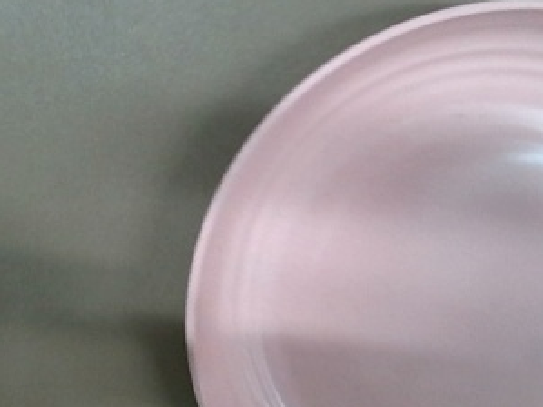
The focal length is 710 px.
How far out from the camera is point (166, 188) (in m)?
0.240

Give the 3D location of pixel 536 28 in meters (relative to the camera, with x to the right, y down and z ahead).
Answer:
(0.082, -0.055, 0.222)

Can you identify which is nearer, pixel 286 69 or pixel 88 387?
pixel 286 69

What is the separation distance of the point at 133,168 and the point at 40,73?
0.145 ft

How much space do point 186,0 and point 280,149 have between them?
0.058 metres

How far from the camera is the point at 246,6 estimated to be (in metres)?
0.228

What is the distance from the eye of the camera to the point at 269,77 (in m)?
0.233

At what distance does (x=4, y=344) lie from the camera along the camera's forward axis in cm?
25.0

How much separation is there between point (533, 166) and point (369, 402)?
0.328 ft

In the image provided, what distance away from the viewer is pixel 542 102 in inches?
9.13

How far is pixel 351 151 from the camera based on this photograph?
235 millimetres

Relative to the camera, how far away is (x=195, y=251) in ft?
0.752

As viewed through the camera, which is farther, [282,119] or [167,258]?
[167,258]

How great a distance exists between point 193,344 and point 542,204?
0.413 ft

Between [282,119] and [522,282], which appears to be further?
[522,282]

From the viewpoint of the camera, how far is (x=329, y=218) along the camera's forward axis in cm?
24.0

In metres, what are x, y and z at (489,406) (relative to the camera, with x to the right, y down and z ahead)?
(0.077, 0.072, 0.256)

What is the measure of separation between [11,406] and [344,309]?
0.126 meters

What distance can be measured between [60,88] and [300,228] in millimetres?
93

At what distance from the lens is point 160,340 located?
9.87 inches

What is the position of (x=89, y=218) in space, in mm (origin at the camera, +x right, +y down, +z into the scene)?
(-63, 5, 241)
